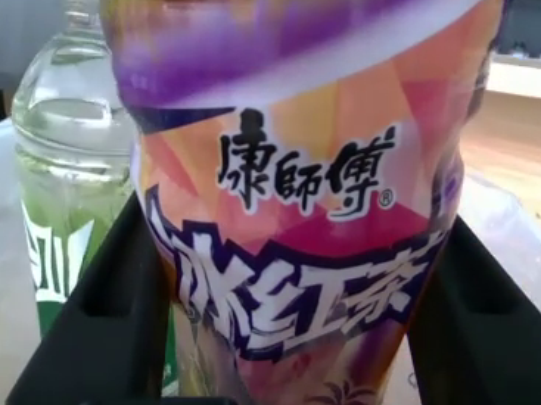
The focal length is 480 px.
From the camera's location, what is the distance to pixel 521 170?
43.6 cm

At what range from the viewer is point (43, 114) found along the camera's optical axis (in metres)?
0.137

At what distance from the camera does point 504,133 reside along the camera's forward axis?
43.3 cm

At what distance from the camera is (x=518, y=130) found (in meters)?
0.428

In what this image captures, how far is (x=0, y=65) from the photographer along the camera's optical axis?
0.436 metres

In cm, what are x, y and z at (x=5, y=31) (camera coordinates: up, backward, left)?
(15.9, -43.2, 24.8)

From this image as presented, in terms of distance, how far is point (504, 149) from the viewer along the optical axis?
43.7cm

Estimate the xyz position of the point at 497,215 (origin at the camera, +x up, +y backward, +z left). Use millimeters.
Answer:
(-6, -224, -102)

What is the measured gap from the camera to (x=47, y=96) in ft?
0.451

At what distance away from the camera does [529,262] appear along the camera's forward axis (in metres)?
0.219

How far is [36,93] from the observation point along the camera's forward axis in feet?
0.456
